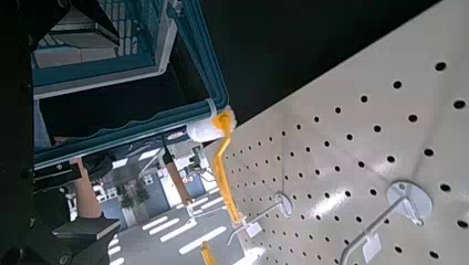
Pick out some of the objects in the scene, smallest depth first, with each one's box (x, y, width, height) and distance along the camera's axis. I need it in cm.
white paper tag: [363, 233, 19, 31], 17.1 cm
white pegboard: [225, 0, 244, 265], 19.4 cm
metal pegboard hook: [340, 181, 92, 84], 20.1 cm
yellow plastic tool: [212, 110, 29, 114], 28.7 cm
white paper tag: [246, 222, 16, 17], 31.5 cm
metal pegboard hook: [227, 191, 66, 54], 34.6 cm

